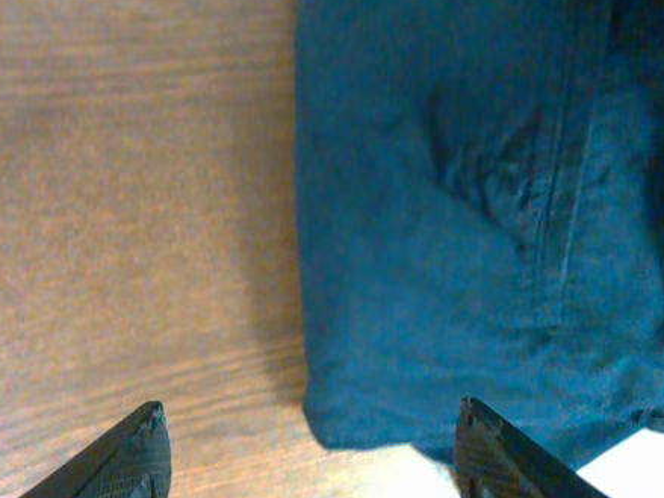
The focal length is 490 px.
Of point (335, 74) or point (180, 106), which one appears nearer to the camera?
point (335, 74)

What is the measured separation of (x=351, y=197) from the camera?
0.213 meters

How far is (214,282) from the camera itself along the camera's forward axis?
240 mm

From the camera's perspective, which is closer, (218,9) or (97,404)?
(97,404)

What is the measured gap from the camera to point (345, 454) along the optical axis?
0.803ft

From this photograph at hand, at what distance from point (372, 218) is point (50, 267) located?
150mm

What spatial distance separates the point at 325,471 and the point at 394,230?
12.5cm

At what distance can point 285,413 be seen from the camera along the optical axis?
0.240 metres

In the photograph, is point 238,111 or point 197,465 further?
point 238,111

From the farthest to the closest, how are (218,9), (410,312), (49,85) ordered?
(218,9), (49,85), (410,312)

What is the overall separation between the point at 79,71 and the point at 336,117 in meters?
0.131

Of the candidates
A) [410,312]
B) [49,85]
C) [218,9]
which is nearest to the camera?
[410,312]

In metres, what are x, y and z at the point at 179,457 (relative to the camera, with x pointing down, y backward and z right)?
(0.098, -0.226, -0.072)

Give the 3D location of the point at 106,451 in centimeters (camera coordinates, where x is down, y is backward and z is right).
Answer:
(3.0, -7.0, -3.3)

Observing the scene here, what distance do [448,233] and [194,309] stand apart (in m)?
0.125

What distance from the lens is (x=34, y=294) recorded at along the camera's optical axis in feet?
0.721

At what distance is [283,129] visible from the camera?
10.20 inches

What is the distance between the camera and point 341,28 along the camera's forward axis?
222 millimetres

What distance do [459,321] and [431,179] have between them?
0.064 m

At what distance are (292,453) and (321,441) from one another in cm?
2.9

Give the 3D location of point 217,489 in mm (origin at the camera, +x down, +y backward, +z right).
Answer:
(113, -228, -54)

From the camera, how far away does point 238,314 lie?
24.1 centimetres

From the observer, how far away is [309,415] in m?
0.219
